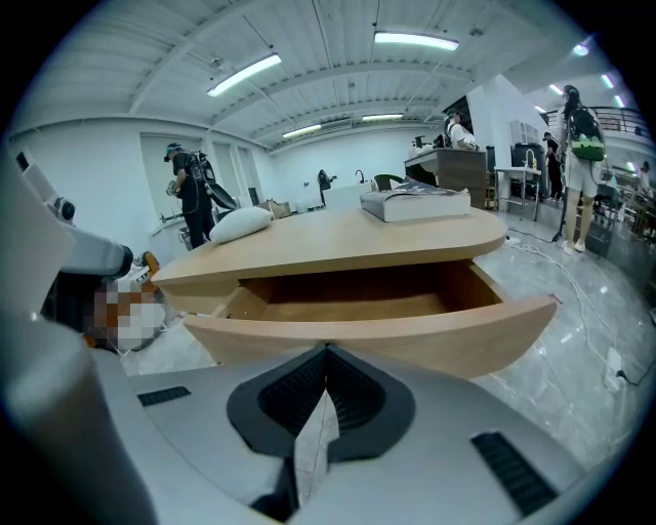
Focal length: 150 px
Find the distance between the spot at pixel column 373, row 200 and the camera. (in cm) About 29.3 cm.
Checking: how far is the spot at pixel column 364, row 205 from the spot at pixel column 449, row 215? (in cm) roughly 22.7 cm
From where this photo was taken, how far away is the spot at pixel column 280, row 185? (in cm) Close to 516.9 cm.
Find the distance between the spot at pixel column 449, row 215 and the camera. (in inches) It's about 8.9 in away.
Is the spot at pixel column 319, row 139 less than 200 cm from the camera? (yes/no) No
